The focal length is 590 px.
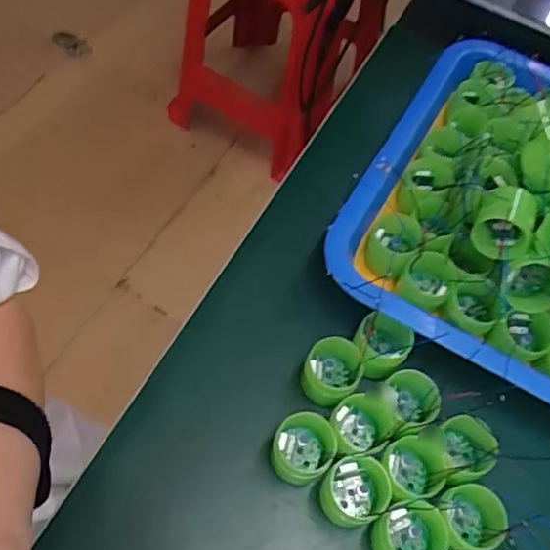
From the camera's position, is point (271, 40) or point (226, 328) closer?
point (226, 328)

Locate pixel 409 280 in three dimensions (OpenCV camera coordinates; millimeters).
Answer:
(79, 3, 350)

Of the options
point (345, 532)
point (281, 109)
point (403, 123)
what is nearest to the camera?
point (345, 532)

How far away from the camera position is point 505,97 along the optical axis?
411 millimetres

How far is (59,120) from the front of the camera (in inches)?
47.75

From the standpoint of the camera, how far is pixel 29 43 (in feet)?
3.445

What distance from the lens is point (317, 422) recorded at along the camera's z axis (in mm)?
299

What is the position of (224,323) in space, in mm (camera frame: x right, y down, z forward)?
(-30, 29, 348)

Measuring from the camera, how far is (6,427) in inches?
9.34

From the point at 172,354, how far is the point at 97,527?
0.093 m

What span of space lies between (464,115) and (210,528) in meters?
0.310

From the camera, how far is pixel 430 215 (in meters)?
0.371

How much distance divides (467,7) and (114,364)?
77.7 centimetres

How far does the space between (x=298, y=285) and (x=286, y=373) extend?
0.056 metres

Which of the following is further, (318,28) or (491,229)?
(318,28)

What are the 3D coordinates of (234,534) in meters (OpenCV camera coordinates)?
(-0.020, 0.128, 0.296)

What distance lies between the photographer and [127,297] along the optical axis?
38.96 inches

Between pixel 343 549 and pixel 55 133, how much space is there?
3.828ft

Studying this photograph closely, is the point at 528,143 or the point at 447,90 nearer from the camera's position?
the point at 528,143

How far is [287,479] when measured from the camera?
30.4cm

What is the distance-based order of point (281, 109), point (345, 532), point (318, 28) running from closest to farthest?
point (345, 532) → point (318, 28) → point (281, 109)

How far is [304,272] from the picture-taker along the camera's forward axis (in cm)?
36.6

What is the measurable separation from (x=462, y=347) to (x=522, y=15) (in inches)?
10.83
